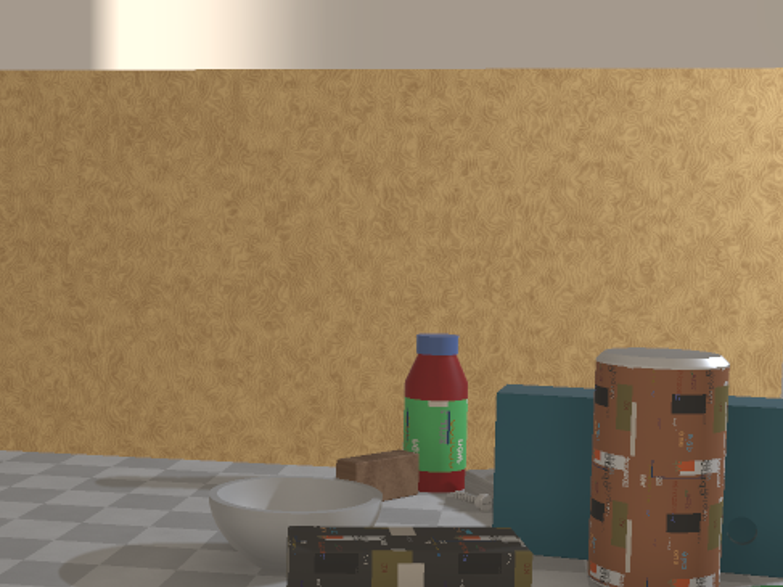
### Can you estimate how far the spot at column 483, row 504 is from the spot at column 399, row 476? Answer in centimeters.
6

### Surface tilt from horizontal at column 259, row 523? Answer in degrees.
78

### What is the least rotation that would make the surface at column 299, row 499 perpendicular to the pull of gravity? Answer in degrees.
68

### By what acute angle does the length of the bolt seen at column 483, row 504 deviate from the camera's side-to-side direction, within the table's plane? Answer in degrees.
53

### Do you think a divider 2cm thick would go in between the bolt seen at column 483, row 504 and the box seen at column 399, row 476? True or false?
True.

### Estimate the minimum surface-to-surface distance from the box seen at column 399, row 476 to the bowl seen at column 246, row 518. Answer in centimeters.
9

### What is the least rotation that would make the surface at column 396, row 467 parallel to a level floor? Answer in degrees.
89

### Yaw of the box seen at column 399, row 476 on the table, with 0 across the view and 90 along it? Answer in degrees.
46

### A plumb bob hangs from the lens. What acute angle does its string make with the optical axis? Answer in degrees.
87

